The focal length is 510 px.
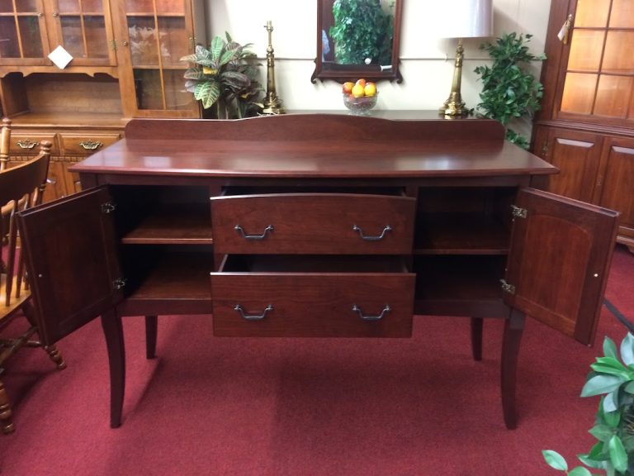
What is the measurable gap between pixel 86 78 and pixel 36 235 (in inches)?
88.8

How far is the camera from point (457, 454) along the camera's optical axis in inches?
57.5

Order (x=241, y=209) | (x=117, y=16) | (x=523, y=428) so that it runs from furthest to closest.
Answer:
(x=117, y=16)
(x=523, y=428)
(x=241, y=209)

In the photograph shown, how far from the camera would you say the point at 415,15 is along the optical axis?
2863 mm

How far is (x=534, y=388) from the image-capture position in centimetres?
174

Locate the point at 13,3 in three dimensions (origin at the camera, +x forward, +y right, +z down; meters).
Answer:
(2.62, -1.57, -1.21)

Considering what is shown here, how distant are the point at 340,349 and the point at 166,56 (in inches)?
70.0

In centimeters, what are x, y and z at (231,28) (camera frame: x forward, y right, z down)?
(289, -49, -120)

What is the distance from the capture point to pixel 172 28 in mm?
2609

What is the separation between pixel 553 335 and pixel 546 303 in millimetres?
920

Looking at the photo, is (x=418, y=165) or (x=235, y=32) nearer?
(x=418, y=165)

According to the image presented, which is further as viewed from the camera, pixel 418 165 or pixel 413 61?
pixel 413 61

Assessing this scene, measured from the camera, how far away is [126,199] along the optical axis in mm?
1422

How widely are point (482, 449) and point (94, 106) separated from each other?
2.82 m

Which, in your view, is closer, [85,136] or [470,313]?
[470,313]

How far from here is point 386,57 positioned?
2.90 m

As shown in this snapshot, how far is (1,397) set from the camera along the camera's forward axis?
4.95 feet

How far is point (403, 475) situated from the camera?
54.6 inches

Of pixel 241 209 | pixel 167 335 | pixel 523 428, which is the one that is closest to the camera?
pixel 241 209

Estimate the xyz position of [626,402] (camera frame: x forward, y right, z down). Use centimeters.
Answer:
(74, 45, 24)

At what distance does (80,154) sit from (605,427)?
8.93ft

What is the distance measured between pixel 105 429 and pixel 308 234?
3.02 feet

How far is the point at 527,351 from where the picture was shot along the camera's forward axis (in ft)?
6.43
